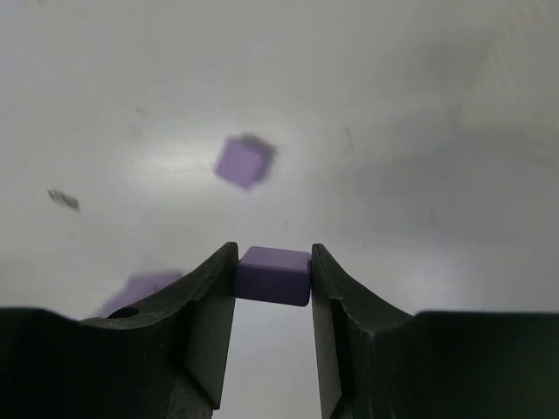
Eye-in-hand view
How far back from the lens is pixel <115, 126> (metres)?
Approx. 0.282 m.

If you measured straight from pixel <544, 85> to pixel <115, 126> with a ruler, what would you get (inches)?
Approx. 12.7 in.

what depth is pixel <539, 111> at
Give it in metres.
Approx. 0.237 m.

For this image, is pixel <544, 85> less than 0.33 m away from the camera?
Yes.

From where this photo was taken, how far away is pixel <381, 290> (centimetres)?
Approx. 28.5 cm.

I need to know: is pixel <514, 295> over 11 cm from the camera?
Yes.

